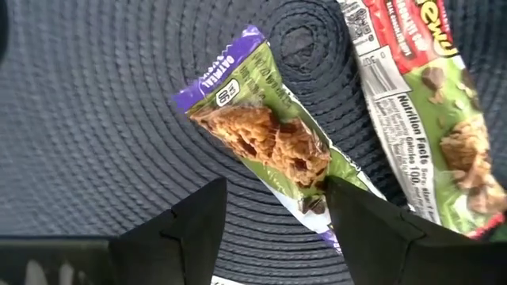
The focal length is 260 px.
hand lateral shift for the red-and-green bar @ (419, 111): Right by 50 millimeters
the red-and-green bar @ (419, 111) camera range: 93 millimeters
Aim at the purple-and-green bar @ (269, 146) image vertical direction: Up
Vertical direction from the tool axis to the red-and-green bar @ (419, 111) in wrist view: Up
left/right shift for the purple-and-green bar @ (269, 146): Left by 5 millimeters
